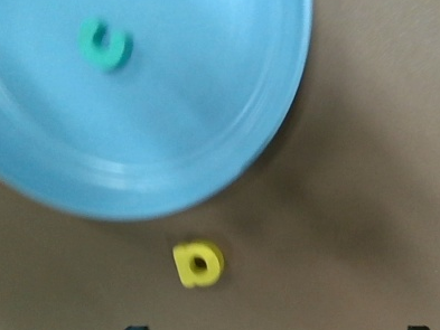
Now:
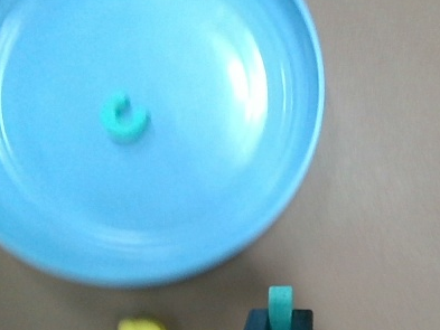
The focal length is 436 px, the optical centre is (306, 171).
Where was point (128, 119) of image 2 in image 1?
[107, 47]
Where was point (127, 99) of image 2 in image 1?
[101, 24]
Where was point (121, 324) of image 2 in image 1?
[174, 249]
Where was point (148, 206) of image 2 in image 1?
[160, 131]
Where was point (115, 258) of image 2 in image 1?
[142, 191]
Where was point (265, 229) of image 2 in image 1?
[286, 129]
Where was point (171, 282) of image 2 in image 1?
[207, 200]
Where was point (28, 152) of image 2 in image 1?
[31, 105]
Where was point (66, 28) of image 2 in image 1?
out of view
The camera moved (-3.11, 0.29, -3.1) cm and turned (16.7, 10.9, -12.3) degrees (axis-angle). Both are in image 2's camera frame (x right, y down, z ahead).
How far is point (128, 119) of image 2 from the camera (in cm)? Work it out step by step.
Same point in image 1: (107, 47)
Lens distortion: small
Without the rotation = (107, 47) rotated by (-16.7, -10.9, 12.3) degrees = (31, 121)
Shift in x = 31 − 128 = -97 px
Pixels from centre = 31 − 306 = -275 px
Depth = (focal length × move right − pixels from centre × move ahead) ÷ shift = (436 × (-3.11) − (-275) × (-3.1)) ÷ (-97) = (-1355.96 − 852.5) ÷ (-97) = -2208.46 ÷ (-97) = 22.8 cm
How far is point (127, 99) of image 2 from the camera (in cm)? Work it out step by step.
Same point in image 1: (101, 24)
Lens distortion: small
Without the rotation = (101, 24) rotated by (-16.7, -10.9, 12.3) degrees = (34, 98)
Shift in x = 34 − 127 = -93 px
Pixels from centre = 34 − 306 = -272 px
Depth = (focal length × move right − pixels from centre × move ahead) ÷ shift = (436 × (-3.11) − (-272) × (-3.1)) ÷ (-93) = (-1355.96 − 843.2) ÷ (-93) = -2199.16 ÷ (-93) = 23.6 cm
